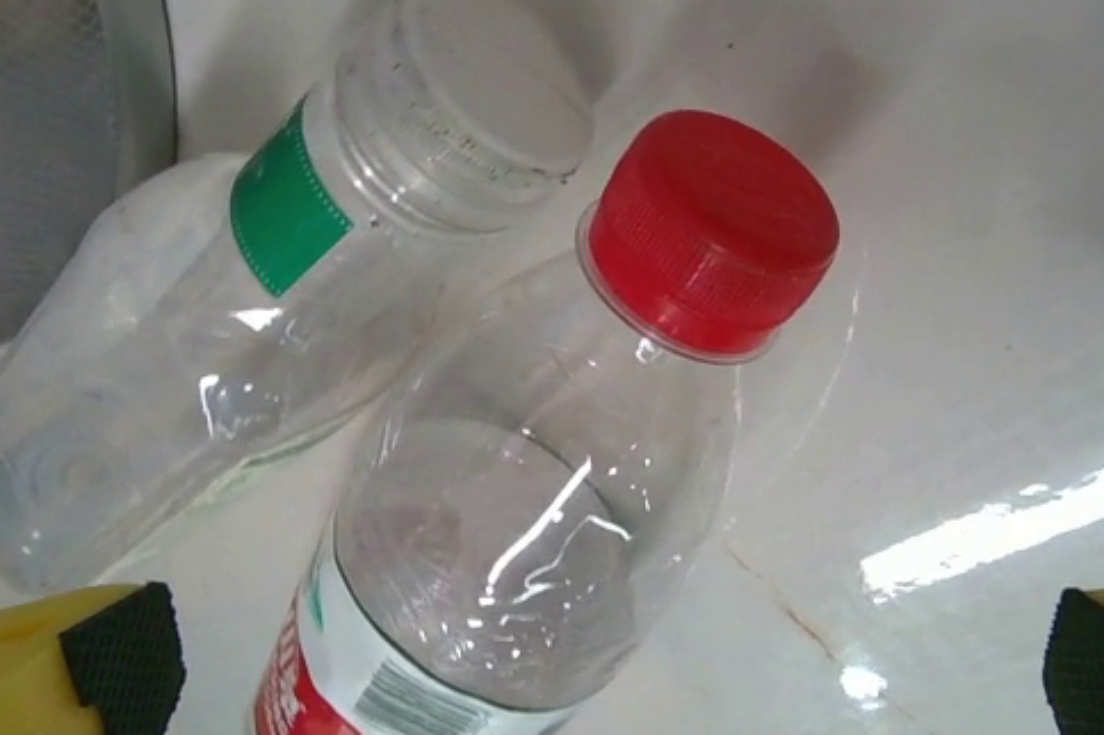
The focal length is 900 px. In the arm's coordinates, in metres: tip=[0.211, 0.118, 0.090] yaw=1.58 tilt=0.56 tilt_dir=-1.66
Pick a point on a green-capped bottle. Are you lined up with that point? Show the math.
Green-capped bottle: at (268, 313)
Going straight down, the gripper lands at: (860, 354)
Gap right in the image: about -0.095 m
Gap up in the image: about 0.003 m
Image right, in the arm's axes = (cos(yaw), sin(yaw)) = (cos(1.58), sin(1.58)) = (-0.009, 1.000)
Image up, in the arm's axes = (-sin(yaw), cos(yaw)) = (-1.000, -0.009)
Move = gap right * image right + gap up * image up = -0.095 * (-0.009, 1.000) + 0.003 * (-1.000, -0.009) = (-0.002, -0.095) m
Goal = tip + move = (0.211, 0.118) + (-0.002, -0.095) = (0.209, 0.023) m
Distance to move = sqrt((-0.002)^2 + (-0.095)^2) = 0.095 m
Lined up (within 0.02 m)? 0.095 >= 0.02, so no
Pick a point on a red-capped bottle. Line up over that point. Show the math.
Red-capped bottle: at (541, 519)
Going straight down, the gripper lands at: (860, 354)
Gap right in the image: about -0.040 m
Gap up in the image: about -0.027 m
Image right, in the arm's axes = (cos(yaw), sin(yaw)) = (cos(1.58), sin(1.58)) = (-0.009, 1.000)
Image up, in the arm's axes = (-sin(yaw), cos(yaw)) = (-1.000, -0.009)
Move = gap right * image right + gap up * image up = -0.040 * (-0.009, 1.000) + (-0.027) * (-1.000, -0.009) = (0.027, -0.040) m
Goal = tip + move = (0.211, 0.118) + (0.027, -0.040) = (0.238, 0.078) m
Distance to move = sqrt(0.027^2 + (-0.040)^2) = 0.048 m
Lined up to begin with (within 0.02 m)? 0.048 >= 0.02, so no
